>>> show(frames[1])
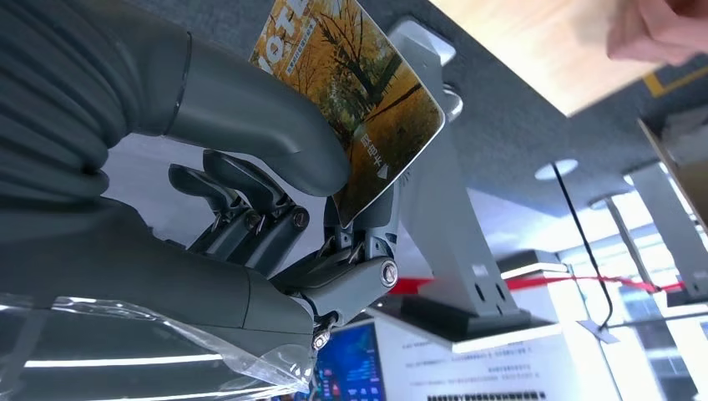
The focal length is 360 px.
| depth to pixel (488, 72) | 1.59 m |
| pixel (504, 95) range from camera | 1.76 m |
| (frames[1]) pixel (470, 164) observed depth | 2.37 m |
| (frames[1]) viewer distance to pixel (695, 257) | 2.40 m |
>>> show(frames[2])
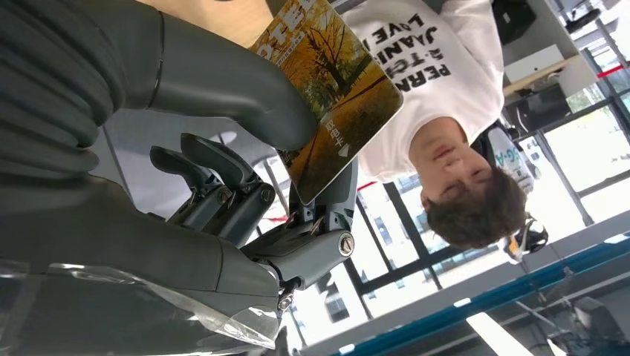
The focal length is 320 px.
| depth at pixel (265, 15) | 0.54 m |
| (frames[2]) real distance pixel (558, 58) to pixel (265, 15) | 2.07 m |
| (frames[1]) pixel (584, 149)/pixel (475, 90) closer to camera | pixel (475, 90) |
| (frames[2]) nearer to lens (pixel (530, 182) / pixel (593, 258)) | pixel (530, 182) |
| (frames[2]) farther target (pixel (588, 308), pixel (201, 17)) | pixel (588, 308) |
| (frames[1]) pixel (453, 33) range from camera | 1.37 m |
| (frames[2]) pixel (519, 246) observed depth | 1.64 m |
